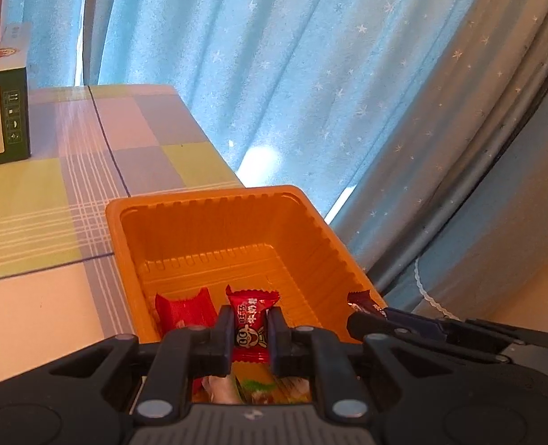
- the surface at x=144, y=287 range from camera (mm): 290
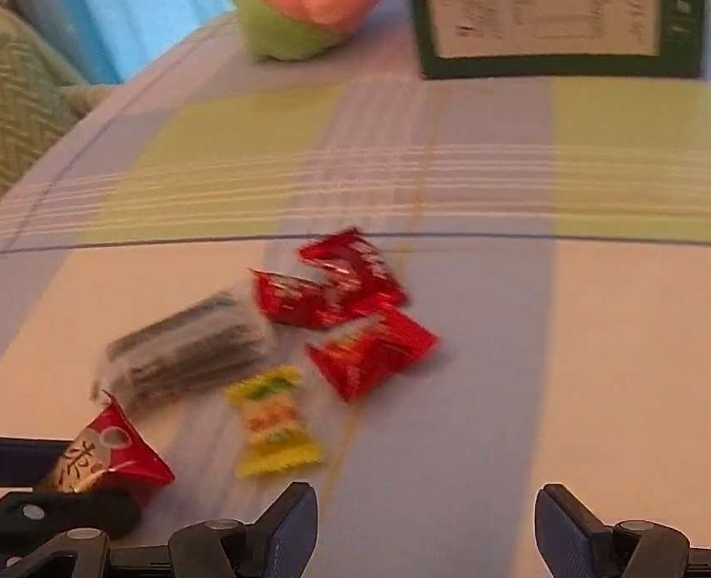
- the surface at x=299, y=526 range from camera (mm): 113
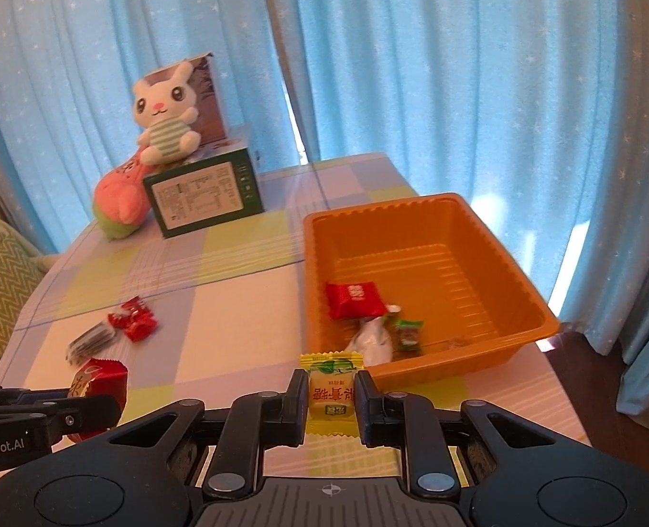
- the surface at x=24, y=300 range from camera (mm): 967
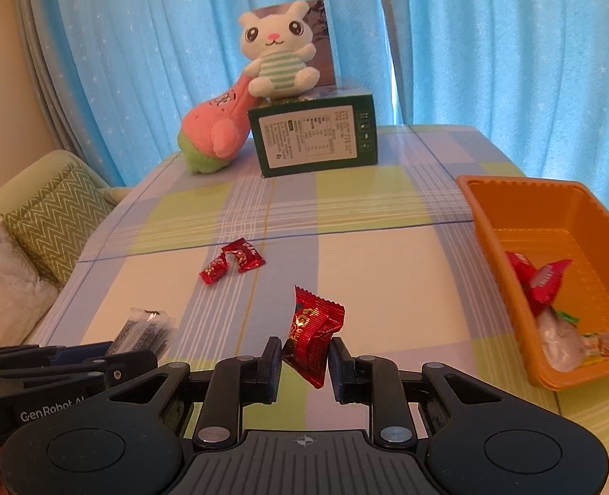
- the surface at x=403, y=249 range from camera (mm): 349
